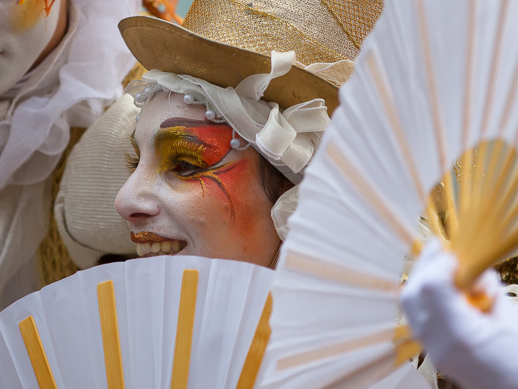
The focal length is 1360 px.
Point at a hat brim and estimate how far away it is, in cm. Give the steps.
Location: (218, 61)
Edge pixels: (119, 31), (339, 101)
Span in pixels = √((339 - 119)² + (101 - 31)²) = 231 px
True span ≈ 20.5 cm
Distance from the camera = focal length · true span / span in pixels = 1360 · 20.5 / 231 = 120.7 cm
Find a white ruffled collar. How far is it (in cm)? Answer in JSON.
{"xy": [24, 107], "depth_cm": 147.3}
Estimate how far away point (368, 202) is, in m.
0.890
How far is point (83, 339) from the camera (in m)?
1.108
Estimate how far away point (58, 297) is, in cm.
113.1
